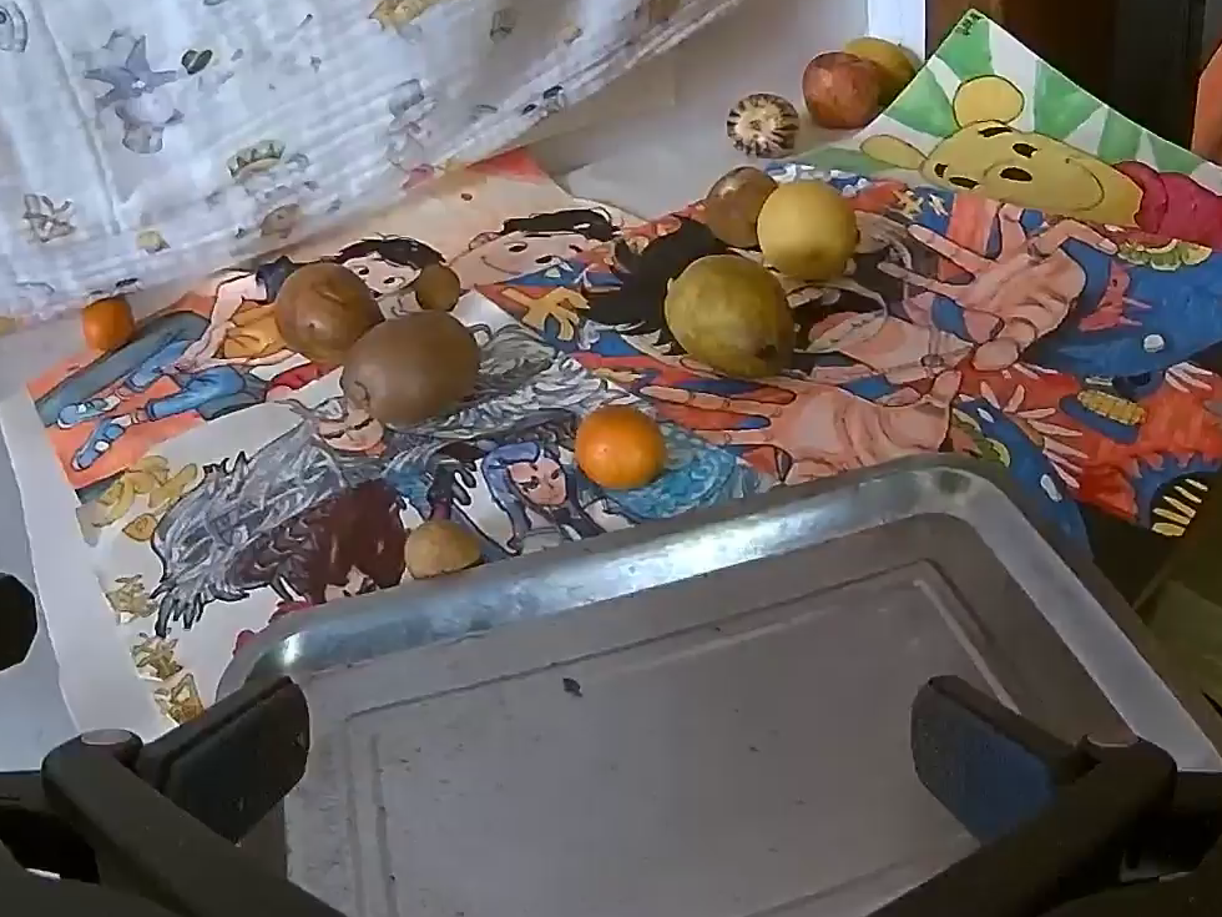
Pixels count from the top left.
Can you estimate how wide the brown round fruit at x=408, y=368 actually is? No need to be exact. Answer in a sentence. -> From the image, the width of the brown round fruit at x=408, y=368 is estimated at 63 millimetres.
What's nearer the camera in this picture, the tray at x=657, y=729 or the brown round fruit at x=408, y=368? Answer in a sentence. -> Between the tray at x=657, y=729 and the brown round fruit at x=408, y=368, the lens is nearest to the tray.
